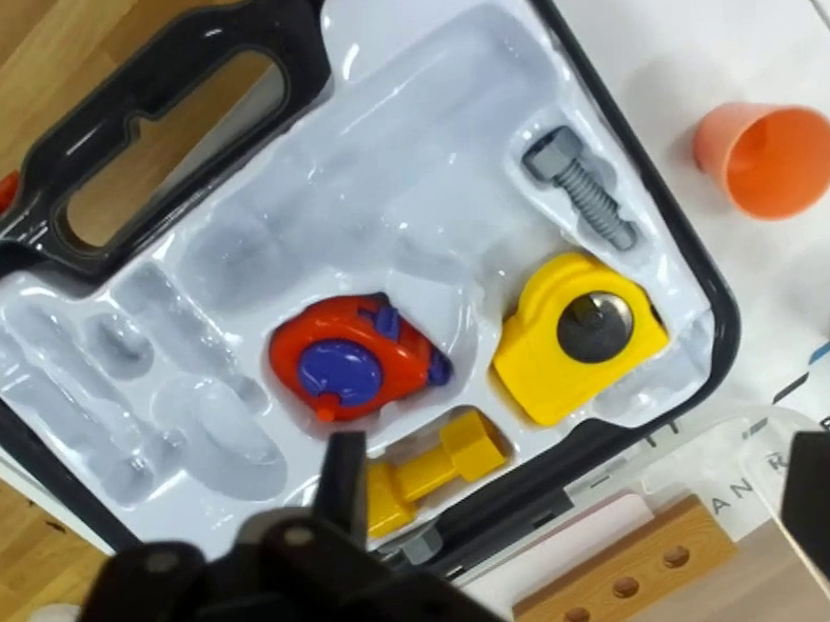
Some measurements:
Query: In standard image pixel coordinates, would the check x(the red-and-blue toy at 384,377) < x(the yellow tape-measure-like toy at 552,374) pass?
Result: yes
Query: If this image were rotated a full 360 degrees, on which side of the yellow tape-measure-like toy at 552,374 would the red-and-blue toy at 384,377 be, right or left?
Result: left
